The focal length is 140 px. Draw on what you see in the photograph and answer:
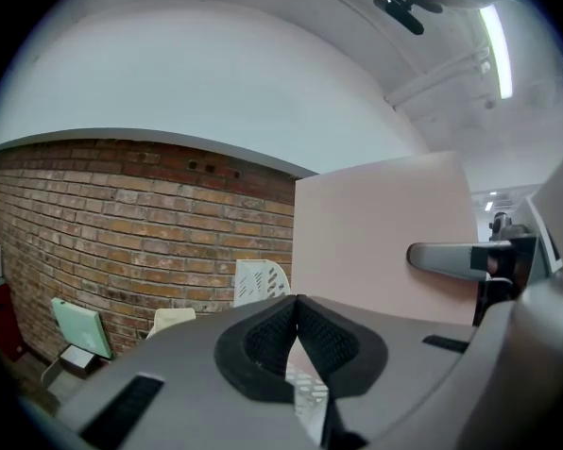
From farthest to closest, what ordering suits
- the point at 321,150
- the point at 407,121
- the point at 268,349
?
1. the point at 407,121
2. the point at 321,150
3. the point at 268,349

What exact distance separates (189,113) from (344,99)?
955 millimetres

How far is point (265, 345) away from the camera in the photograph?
65 mm

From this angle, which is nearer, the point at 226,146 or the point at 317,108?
the point at 226,146

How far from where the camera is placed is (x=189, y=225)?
520mm

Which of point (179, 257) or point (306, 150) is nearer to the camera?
point (179, 257)

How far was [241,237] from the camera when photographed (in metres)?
0.598

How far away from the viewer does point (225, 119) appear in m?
0.455

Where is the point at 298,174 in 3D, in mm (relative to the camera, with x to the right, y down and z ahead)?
(75, -239, 640)

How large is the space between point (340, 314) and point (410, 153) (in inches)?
78.97

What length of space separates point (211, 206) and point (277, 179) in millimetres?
324

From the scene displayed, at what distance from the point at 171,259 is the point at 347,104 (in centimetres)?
133.2

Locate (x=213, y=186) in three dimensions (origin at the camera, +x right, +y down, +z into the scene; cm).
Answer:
(-28.7, -16.1, 56.2)

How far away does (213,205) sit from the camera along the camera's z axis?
22.08 inches

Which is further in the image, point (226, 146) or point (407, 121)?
point (407, 121)

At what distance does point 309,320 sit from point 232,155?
23.90 inches

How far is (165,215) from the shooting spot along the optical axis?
0.485 meters

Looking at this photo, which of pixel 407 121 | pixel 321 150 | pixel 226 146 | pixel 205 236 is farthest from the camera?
pixel 407 121

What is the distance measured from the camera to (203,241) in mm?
538

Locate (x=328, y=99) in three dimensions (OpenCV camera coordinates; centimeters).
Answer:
(26.9, -77.0, 67.5)

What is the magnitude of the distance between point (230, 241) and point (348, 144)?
2.622 ft

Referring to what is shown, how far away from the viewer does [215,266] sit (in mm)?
549

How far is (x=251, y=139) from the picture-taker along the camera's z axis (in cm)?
49.3
